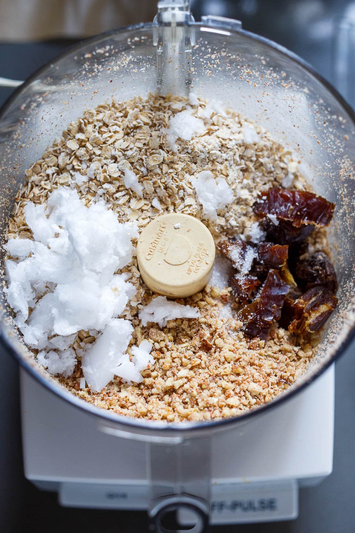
bigger of the chopped date at 296,207 and the white coconut oil chunk at 71,283: the white coconut oil chunk
required jaw opening for the chopped date at 296,207: 2.0 centimeters
the white coconut oil chunk at 71,283 breadth: 6.5 centimeters
